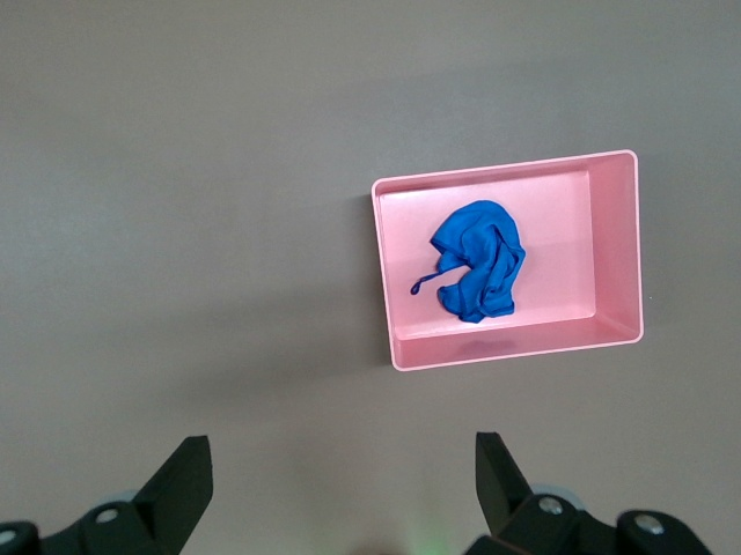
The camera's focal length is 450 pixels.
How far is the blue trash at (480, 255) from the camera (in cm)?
63.7
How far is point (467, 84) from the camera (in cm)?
61.6
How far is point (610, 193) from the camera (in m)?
0.598
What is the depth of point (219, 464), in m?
0.700
